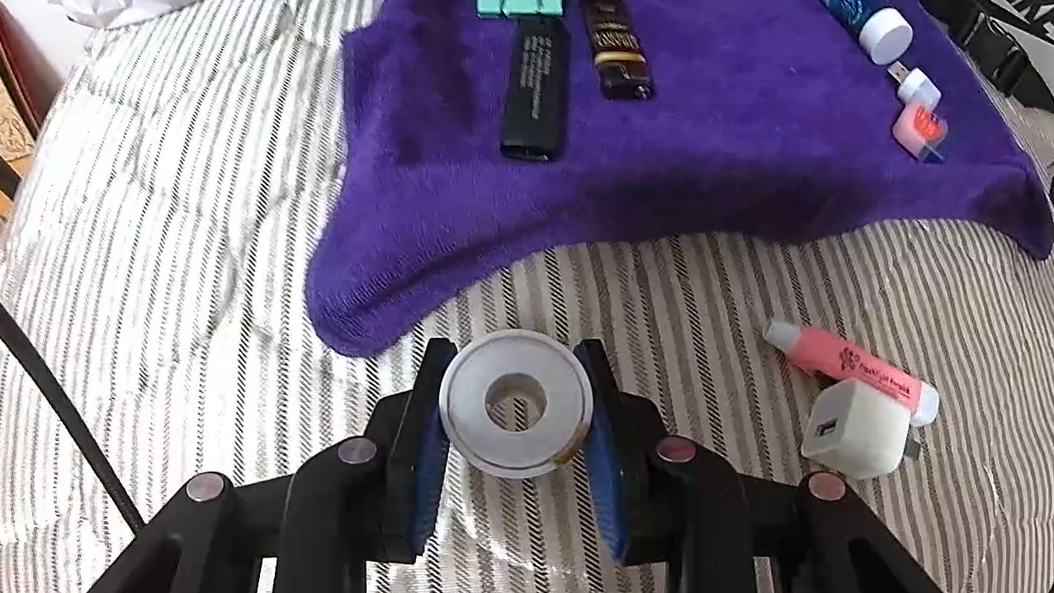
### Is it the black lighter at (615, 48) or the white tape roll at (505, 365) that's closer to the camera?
Should be the white tape roll.

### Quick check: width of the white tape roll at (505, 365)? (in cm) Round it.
That'd be about 3 centimetres.

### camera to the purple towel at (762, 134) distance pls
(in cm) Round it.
The depth is 21 centimetres.

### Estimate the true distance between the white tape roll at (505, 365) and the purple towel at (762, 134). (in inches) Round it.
I get 7 inches.

